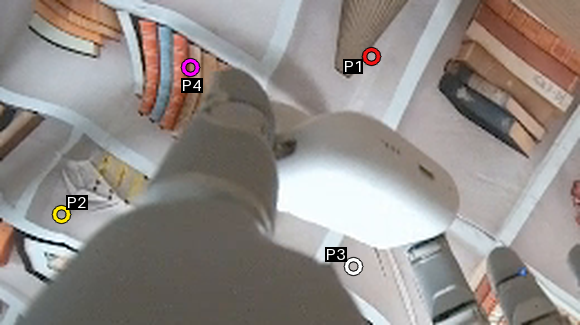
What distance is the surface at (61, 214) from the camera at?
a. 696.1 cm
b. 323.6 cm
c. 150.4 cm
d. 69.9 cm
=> d
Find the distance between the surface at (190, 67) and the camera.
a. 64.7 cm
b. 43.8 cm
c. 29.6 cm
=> a
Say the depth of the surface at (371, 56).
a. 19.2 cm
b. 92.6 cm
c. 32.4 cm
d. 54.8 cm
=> d
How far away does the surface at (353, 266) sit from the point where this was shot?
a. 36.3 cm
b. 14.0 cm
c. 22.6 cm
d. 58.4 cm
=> d
